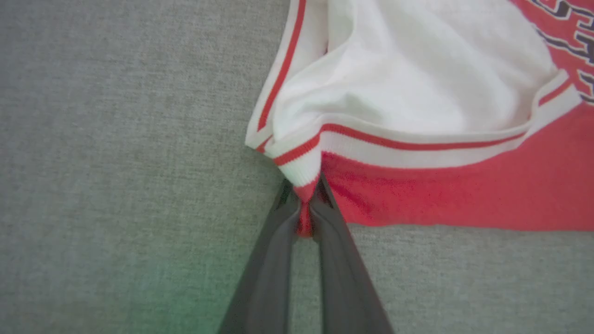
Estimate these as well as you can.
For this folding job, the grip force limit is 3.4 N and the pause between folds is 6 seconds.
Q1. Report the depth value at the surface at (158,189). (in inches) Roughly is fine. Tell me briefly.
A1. 4 inches or so.

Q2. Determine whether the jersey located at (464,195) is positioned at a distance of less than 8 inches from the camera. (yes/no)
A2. yes

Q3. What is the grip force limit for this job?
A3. 3.4 N

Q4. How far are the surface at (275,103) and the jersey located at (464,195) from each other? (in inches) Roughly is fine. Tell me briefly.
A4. Approximately 4 inches.

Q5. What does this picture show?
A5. It shows a gripper at the edge of a red and white garment with striped trim, lying on a grey surface.

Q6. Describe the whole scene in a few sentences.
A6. A red and white piece of clothing lies folded on a grey, woven-looking surface. Dark gripper fingers reach in from the bottom and meet a bunched corner of the cloth. There is a faint green tint on the surface at the lower left.

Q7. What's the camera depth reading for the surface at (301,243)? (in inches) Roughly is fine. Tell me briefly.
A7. About 4 inches.

